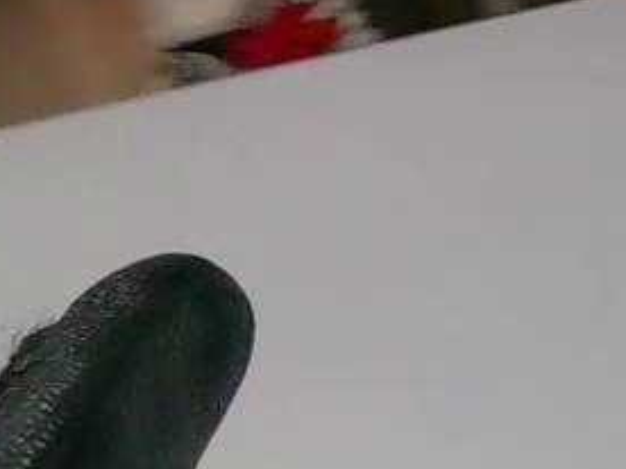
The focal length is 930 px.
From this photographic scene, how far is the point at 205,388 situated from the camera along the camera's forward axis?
0.309 feet

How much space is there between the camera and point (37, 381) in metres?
0.076

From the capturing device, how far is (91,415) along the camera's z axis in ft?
0.235

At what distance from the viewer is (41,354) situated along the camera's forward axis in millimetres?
81

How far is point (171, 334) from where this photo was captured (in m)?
0.088

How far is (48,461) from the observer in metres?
0.067
